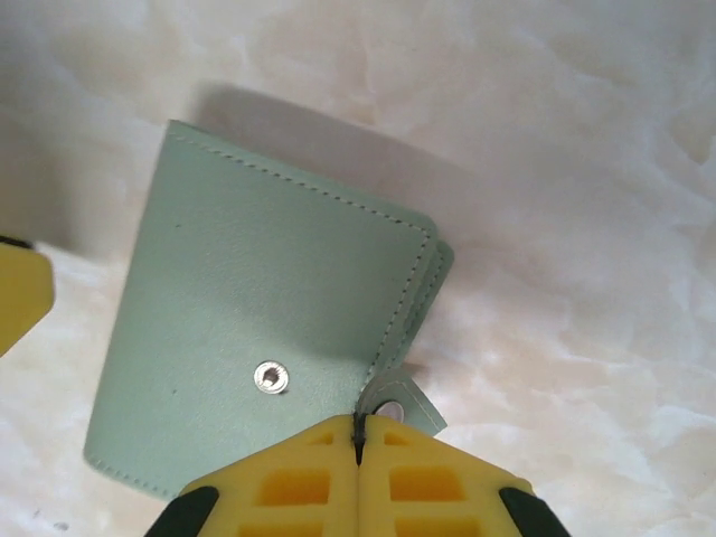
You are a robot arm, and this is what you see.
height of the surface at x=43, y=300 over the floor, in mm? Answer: Relative to the floor, the height of the surface at x=43, y=300 is 20 mm.
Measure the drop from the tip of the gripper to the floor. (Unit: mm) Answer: The fingertips are 42 mm off the floor.
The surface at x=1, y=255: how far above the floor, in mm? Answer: The surface at x=1, y=255 is 31 mm above the floor.
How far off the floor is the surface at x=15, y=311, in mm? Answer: The surface at x=15, y=311 is 30 mm above the floor.
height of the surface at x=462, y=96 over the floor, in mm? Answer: The surface at x=462, y=96 is 0 mm above the floor.
